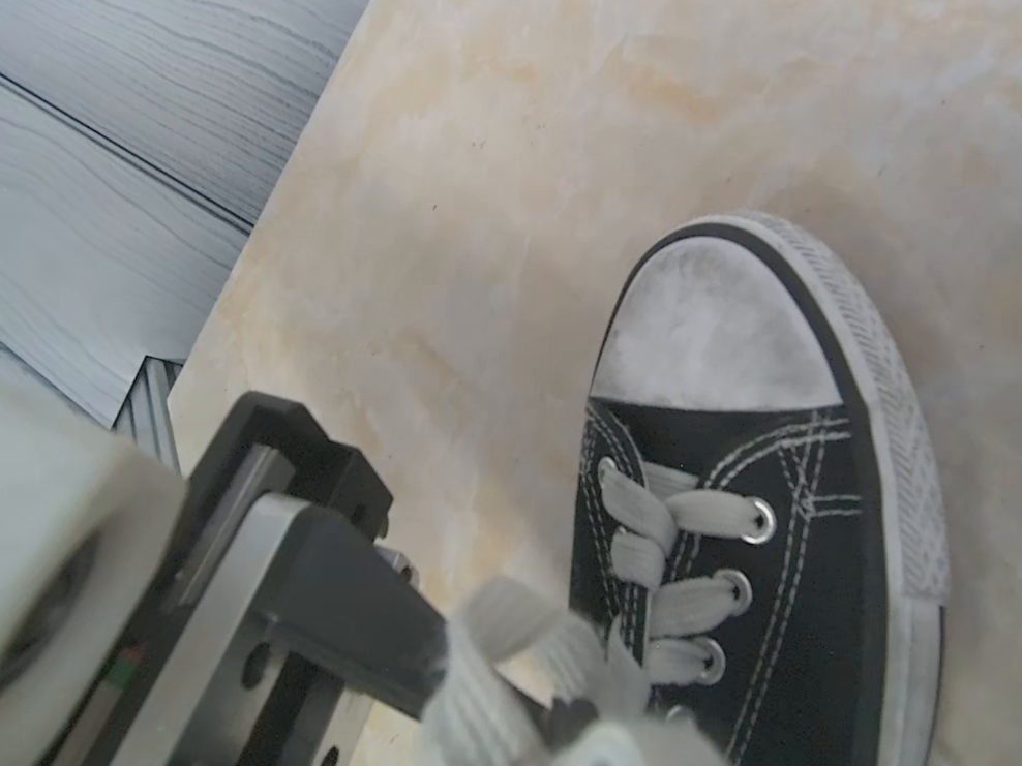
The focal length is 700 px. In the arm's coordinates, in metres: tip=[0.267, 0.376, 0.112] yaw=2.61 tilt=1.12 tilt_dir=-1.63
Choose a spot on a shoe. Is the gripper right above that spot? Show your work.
Shoe: pixel (757, 563)
Spot straight below the gripper: (546, 710)
Gap right in the image ≈ -0.001 m
Gap up in the image ≈ 0.026 m
Image right, in the arm's axes = (cos(yaw), sin(yaw)) = (cos(2.61), sin(2.61)) = (-0.862, 0.507)
Image up, in the arm's axes = (-sin(yaw), cos(yaw)) = (-0.507, -0.862)
Move = gap right × image right + gap up × image up = -0.001 × (-0.862, 0.507) + 0.026 × (-0.507, -0.862) = (-0.012, -0.023) m
Target = tip + move = (0.267, 0.376) + (-0.012, -0.023) = (0.255, 0.353) m
Distance to move = √((-0.012)² + (-0.023)²) = 0.026 m
Lined up (within 0.02 m)? 0.026 ≥ 0.02, so no
